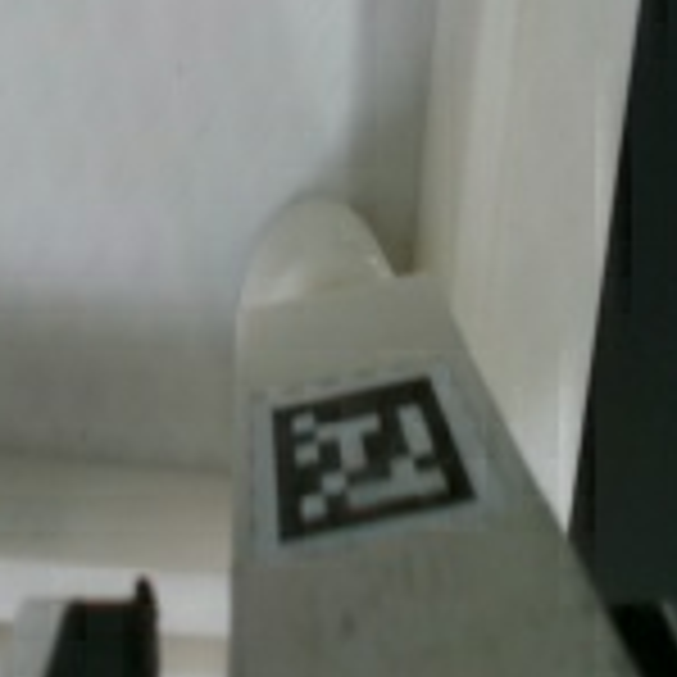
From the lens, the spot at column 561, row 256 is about 5.0 in away.
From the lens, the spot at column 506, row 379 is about 5.1 in away.
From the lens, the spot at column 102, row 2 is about 5.1 in away.
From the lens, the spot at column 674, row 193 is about 6.3 in away.
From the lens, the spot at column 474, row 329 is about 5.0 in away.
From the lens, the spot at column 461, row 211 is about 4.9 in away.
